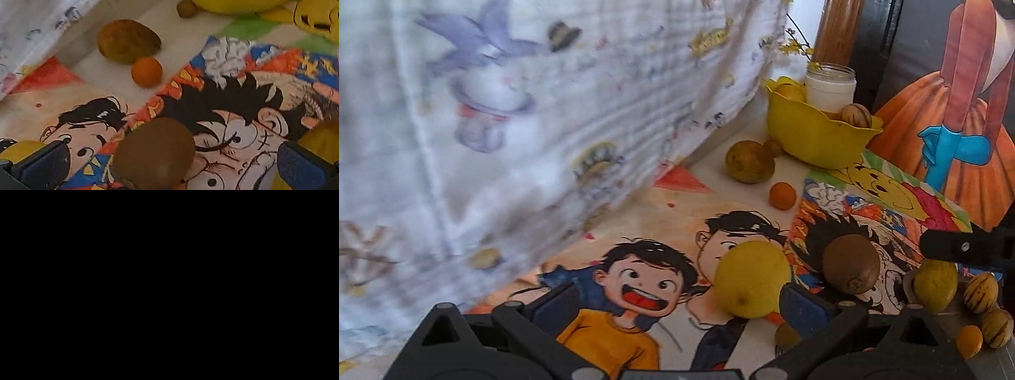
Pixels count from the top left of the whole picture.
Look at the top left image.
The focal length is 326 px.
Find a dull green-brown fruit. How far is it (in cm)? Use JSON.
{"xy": [129, 42], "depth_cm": 36.0}
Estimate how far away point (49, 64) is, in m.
0.382
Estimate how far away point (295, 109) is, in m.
0.269
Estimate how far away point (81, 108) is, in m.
0.338
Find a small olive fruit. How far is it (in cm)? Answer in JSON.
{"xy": [185, 8], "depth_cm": 43.4}
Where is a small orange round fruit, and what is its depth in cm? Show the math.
Location: (146, 72)
Endpoints: (131, 75), (162, 69)
Size in pixels = √((162 - 131)² + (75 - 69)²) = 32 px
Actual size ≈ 3.3 cm
Distance from the camera = focal length · actual size / size in pixels = 326 · 3.3 / 32 = 33.6 cm
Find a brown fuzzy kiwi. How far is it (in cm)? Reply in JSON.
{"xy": [154, 155], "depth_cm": 21.7}
